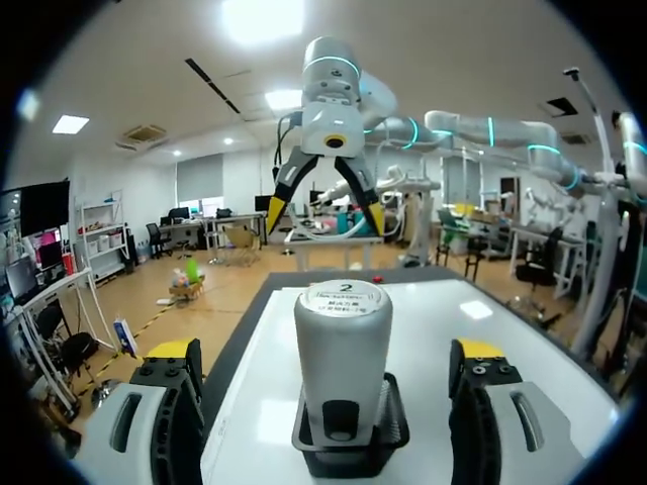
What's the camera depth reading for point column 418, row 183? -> 6.0 ft
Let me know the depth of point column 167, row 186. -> 14.3 ft
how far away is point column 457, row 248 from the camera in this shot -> 11.4 ft
